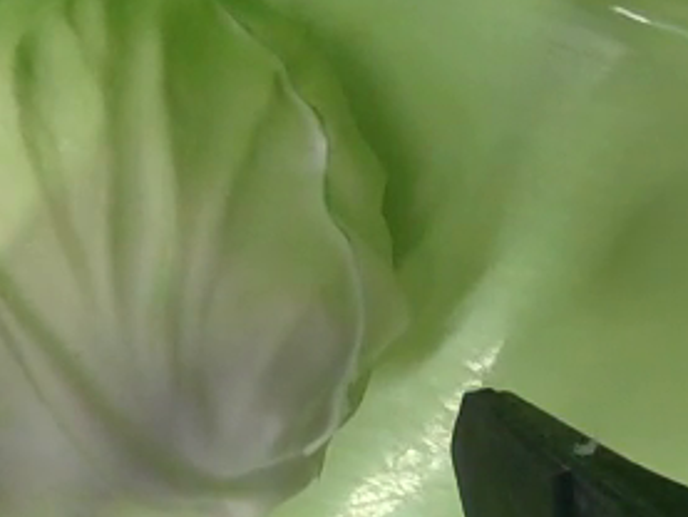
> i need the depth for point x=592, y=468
11.0 centimeters
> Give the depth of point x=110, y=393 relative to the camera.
12.6 centimeters
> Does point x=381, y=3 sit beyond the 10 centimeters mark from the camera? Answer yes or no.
Yes
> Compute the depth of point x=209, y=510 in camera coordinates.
13.6 centimeters
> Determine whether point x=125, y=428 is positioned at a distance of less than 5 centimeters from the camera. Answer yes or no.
No
